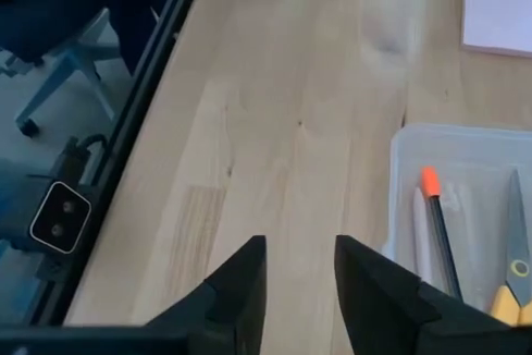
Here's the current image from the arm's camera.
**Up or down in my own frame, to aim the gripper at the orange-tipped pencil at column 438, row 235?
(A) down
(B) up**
A

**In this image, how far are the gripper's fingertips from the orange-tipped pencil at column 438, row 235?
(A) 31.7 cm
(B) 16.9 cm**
B

